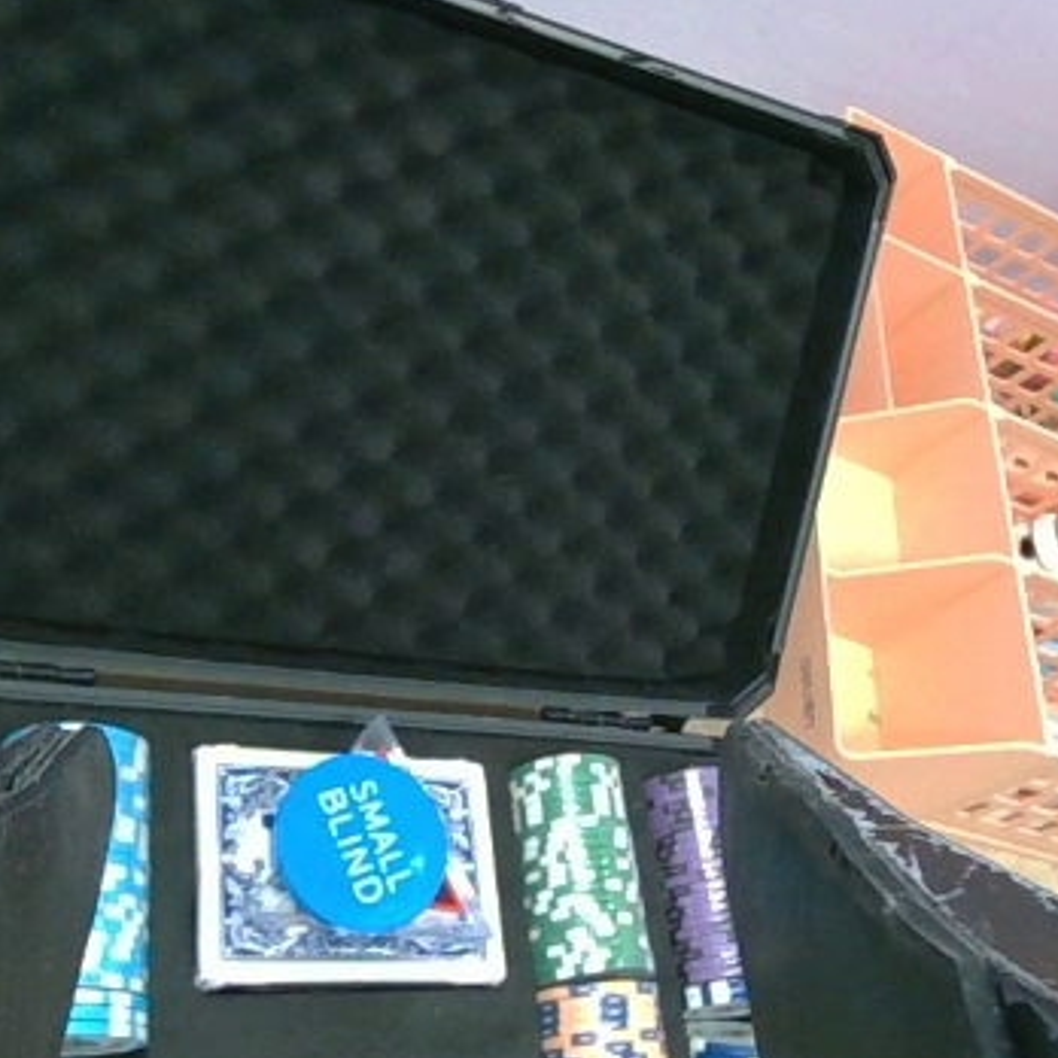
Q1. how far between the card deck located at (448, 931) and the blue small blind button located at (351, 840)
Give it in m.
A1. 0.042

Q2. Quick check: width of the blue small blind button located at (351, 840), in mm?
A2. 51

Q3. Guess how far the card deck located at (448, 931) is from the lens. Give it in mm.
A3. 370

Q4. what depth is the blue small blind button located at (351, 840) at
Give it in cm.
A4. 35.4

